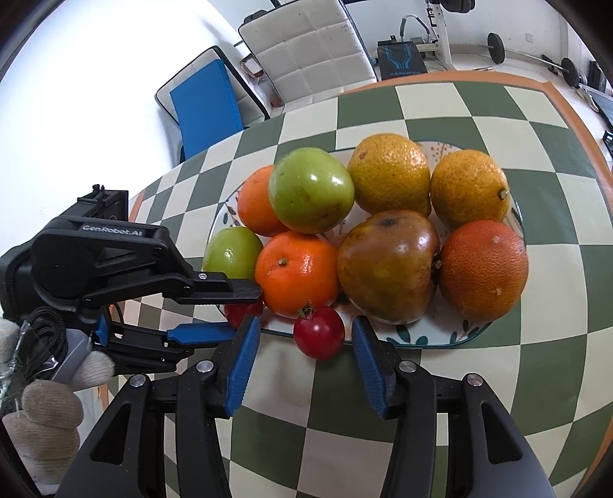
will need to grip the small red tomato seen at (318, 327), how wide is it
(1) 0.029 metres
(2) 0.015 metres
1

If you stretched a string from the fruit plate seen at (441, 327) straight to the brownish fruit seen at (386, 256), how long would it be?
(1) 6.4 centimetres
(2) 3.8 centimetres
1

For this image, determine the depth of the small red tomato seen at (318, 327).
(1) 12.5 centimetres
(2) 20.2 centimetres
1

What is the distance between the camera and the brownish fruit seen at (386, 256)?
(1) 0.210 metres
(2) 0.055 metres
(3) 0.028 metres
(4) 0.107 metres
4

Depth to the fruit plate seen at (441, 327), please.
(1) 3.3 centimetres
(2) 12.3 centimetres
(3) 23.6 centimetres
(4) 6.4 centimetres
2

